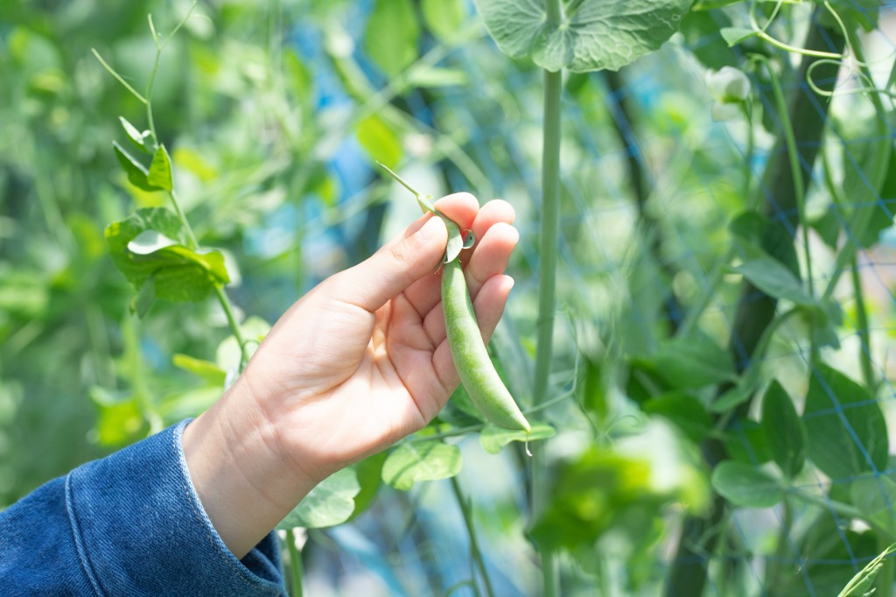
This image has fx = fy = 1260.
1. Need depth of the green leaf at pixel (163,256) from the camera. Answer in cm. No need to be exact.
49
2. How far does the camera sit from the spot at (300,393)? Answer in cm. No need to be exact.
45
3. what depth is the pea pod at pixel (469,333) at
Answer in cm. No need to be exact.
44
